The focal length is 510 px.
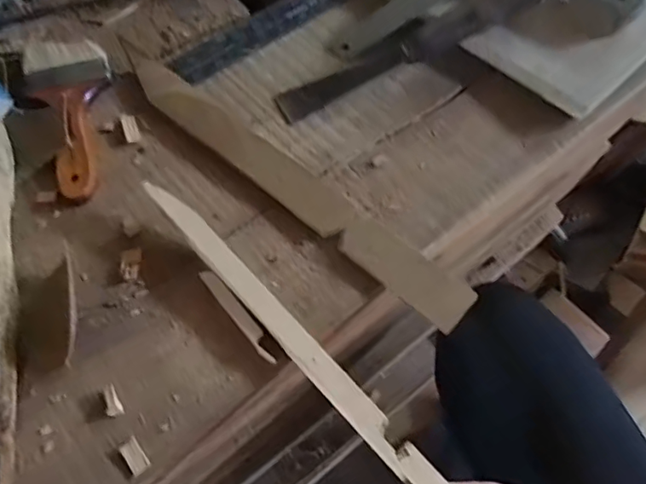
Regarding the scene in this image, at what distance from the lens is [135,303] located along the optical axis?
0.360 metres

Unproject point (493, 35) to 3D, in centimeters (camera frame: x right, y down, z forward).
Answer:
(15.4, -18.7, 46.5)

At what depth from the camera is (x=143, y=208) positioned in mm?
399

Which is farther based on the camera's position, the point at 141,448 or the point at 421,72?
the point at 421,72

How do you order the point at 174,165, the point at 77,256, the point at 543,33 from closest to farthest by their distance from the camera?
the point at 77,256
the point at 174,165
the point at 543,33

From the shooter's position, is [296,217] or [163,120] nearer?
[296,217]

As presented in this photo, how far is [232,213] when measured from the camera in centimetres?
39.7

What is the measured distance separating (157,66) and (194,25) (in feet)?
0.276

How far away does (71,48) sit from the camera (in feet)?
1.543

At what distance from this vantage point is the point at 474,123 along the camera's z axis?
0.444m

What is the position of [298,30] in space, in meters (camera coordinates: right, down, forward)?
(-0.024, -0.206, 0.500)

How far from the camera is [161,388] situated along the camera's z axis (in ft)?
1.095

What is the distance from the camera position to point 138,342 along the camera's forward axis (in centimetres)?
34.8

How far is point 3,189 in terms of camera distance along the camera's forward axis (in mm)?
377

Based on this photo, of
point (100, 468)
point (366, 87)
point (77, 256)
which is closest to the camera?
point (100, 468)

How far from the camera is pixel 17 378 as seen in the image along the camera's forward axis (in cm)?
32.1

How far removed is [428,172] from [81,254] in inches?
10.83

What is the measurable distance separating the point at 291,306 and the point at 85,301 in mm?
143

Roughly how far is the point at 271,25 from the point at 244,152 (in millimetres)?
163

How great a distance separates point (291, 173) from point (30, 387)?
0.235 m

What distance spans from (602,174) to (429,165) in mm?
638

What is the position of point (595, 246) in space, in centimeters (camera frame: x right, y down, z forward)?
(51.6, 0.9, 97.2)

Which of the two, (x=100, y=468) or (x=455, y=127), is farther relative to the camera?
(x=455, y=127)
